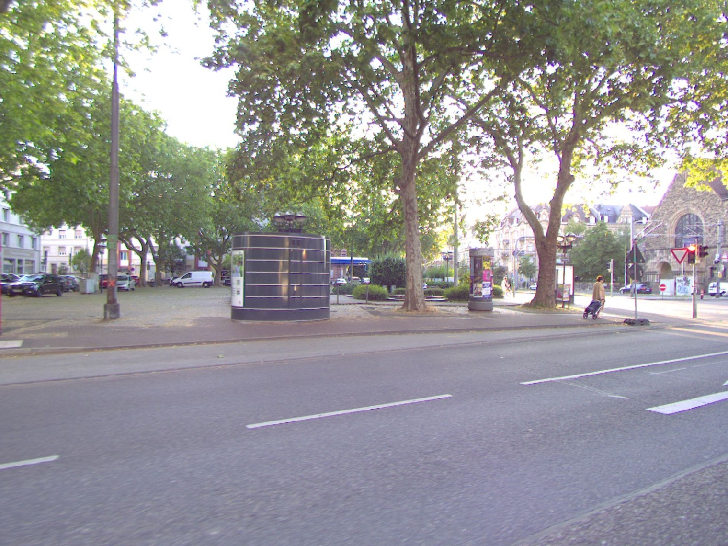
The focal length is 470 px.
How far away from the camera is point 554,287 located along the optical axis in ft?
85.8

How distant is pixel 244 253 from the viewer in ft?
47.5

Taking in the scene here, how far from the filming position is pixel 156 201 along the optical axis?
131 feet

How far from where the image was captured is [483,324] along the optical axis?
52.2ft

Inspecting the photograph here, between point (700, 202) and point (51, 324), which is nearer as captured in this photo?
point (51, 324)

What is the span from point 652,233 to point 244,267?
8636 cm

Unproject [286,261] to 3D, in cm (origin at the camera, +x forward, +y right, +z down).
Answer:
(1472, -245, -36)

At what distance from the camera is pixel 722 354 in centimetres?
980

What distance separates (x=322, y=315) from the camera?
15838 millimetres

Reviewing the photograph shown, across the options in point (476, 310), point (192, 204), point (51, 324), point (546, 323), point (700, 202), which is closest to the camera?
point (51, 324)

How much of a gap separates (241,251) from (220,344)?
14.7 feet

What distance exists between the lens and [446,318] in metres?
16.8

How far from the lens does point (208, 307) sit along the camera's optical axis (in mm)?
18806

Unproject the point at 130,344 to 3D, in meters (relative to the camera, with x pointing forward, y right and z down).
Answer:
(10.61, -5.40, 1.60)

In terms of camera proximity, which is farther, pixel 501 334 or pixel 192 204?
pixel 192 204

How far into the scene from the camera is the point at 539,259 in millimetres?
23829

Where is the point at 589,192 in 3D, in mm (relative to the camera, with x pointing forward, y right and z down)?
(28907, 13362, -4592)

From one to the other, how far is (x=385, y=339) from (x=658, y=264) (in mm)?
82463

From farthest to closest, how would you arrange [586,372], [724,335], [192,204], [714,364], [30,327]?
[192,204] > [724,335] > [30,327] > [714,364] > [586,372]

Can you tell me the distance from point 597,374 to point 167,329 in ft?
33.3

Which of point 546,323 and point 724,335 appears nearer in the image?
point 724,335

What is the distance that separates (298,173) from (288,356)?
15.6 meters

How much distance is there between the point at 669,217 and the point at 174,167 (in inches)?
3018
